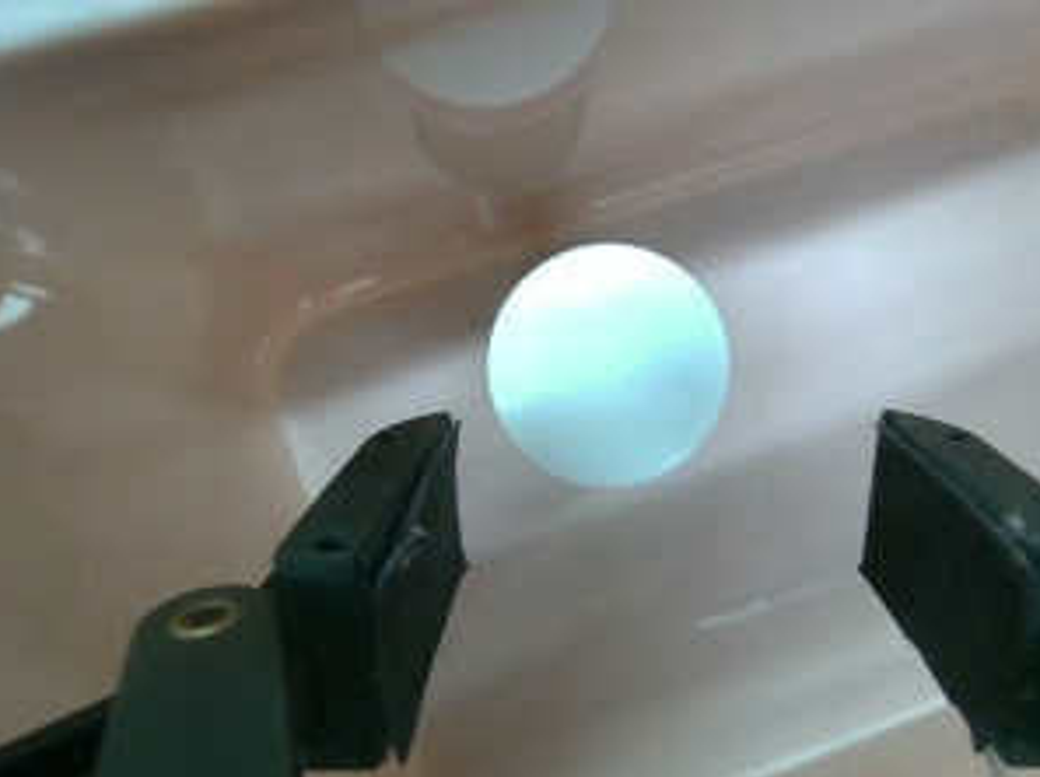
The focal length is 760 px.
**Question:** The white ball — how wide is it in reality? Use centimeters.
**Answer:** Somewhere near 4.0 cm.

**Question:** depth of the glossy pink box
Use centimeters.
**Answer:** 16.5 cm or so.

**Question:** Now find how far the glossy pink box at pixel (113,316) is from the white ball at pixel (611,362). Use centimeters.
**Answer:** It's about 11.6 cm.

